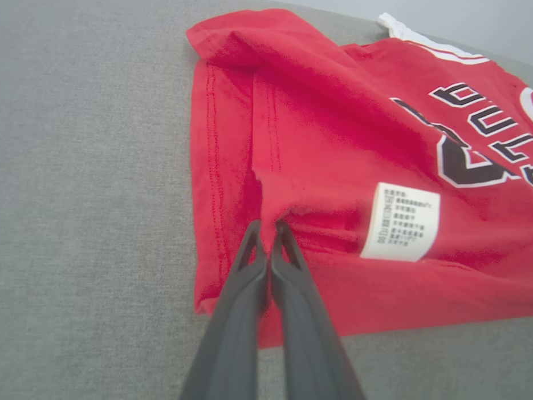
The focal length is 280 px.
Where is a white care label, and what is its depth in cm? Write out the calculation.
Position in the image: (402, 222)
Opposite edges: (395, 260), (410, 188)
Size in pixels = √((410 - 395)² + (260 - 188)²) = 74 px
Physical size ≈ 2.9 cm
Depth = focal length · physical size / size in pixels = 280 · 2.9 / 74 = 11.0 cm
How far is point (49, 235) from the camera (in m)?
0.145
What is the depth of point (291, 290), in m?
0.072
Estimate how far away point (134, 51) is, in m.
0.237
